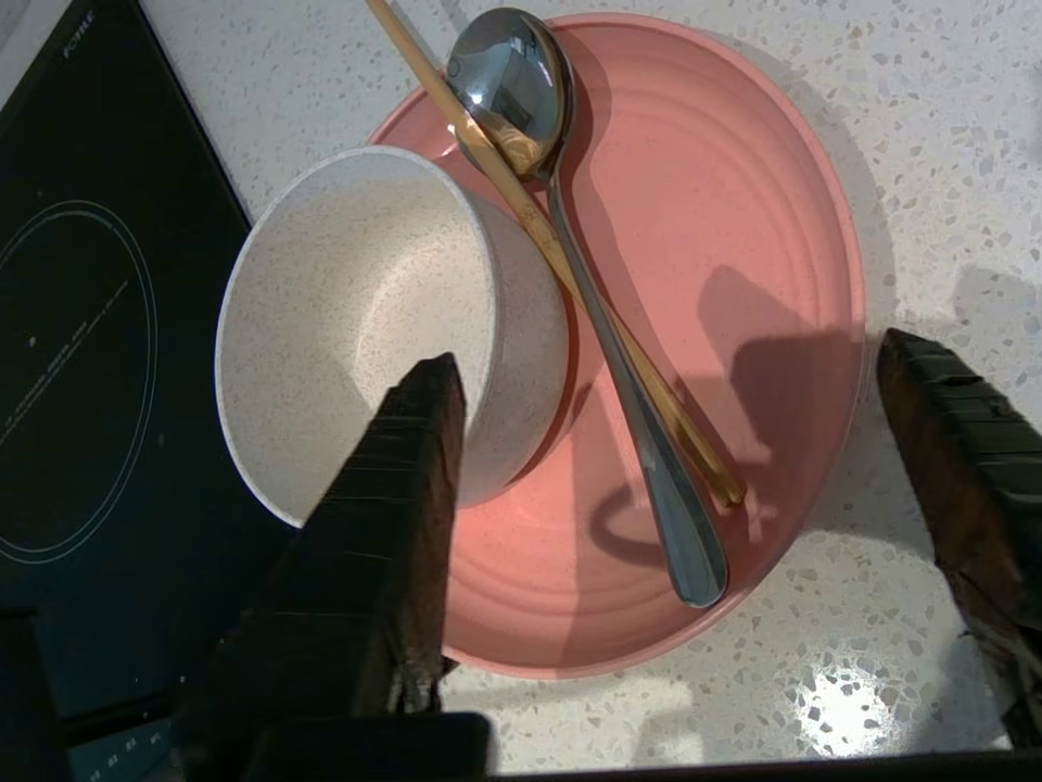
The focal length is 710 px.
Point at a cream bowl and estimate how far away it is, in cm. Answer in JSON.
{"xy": [361, 316], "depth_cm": 26.7}
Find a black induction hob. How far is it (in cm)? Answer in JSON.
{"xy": [36, 379], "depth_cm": 37.5}
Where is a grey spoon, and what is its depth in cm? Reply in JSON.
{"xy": [622, 379], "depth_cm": 21.3}
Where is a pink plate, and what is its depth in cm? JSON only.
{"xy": [710, 272], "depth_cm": 21.3}
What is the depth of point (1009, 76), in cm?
17.9
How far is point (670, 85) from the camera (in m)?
0.218
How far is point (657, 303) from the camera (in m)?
0.222
